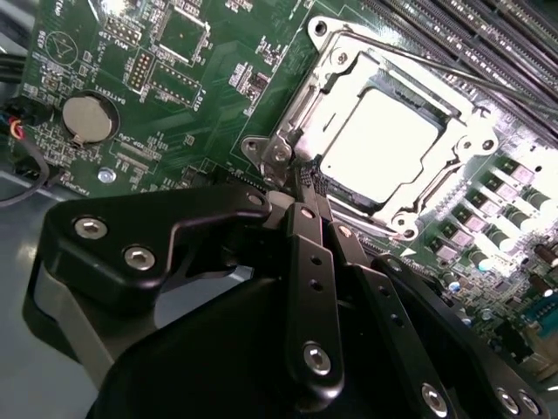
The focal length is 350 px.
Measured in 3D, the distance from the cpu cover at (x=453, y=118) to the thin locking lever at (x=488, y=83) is twenty millimetres.
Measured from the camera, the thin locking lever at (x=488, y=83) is one hundred forty-three millimetres away.
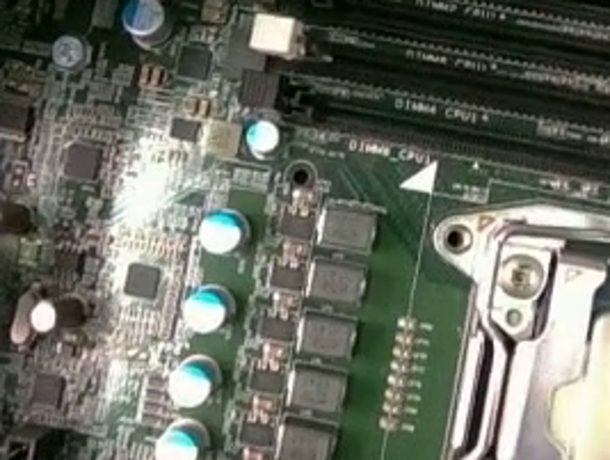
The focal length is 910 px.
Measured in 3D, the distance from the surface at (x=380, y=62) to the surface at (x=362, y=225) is thirty-two millimetres.
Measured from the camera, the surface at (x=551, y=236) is one hundred seventy-two millimetres away.
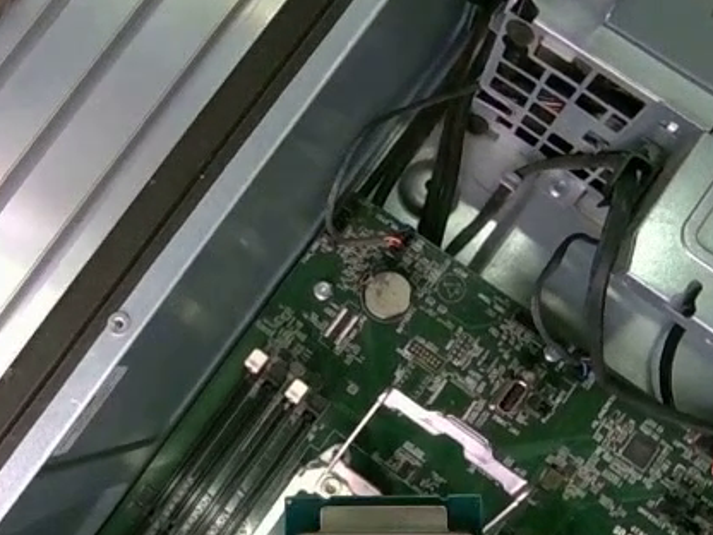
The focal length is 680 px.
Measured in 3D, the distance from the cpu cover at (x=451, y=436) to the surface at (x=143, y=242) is one hundred seventy-eight millimetres.
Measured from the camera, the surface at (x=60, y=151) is three hundred thirty-three millimetres away.
